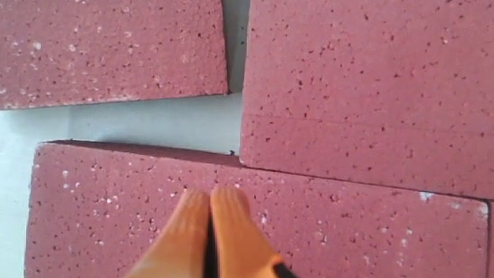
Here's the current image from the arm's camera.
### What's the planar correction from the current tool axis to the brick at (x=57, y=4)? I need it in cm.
8.1cm left and 3.8cm up.

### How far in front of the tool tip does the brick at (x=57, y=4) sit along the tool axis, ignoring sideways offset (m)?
0.140m.

